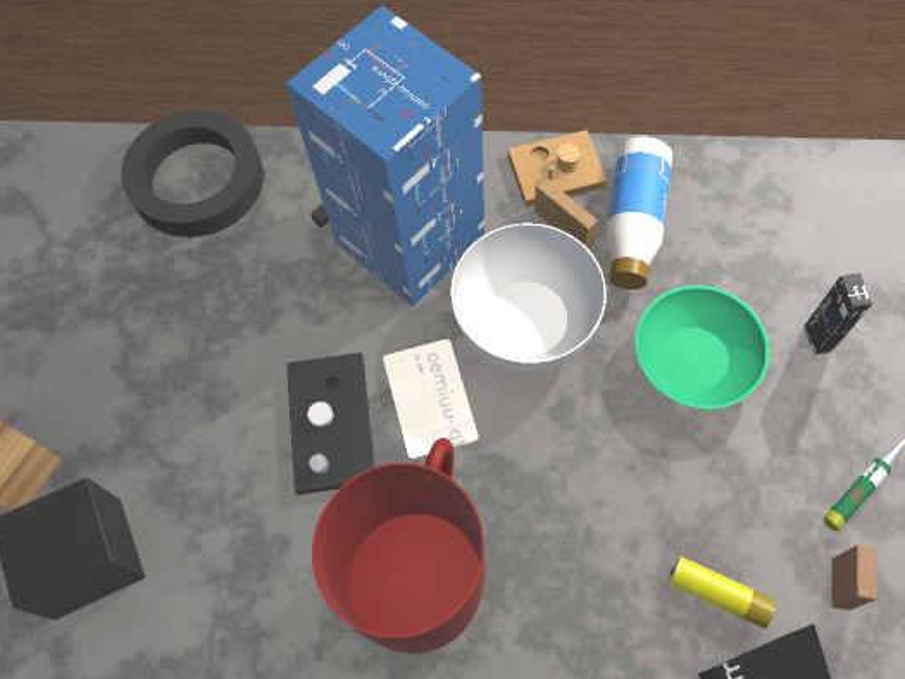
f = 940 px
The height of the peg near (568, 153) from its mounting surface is 1.7 cm.
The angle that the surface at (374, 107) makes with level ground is 0 deg.
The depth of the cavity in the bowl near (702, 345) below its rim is 2.5 cm.
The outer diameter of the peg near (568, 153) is 1.8 cm.
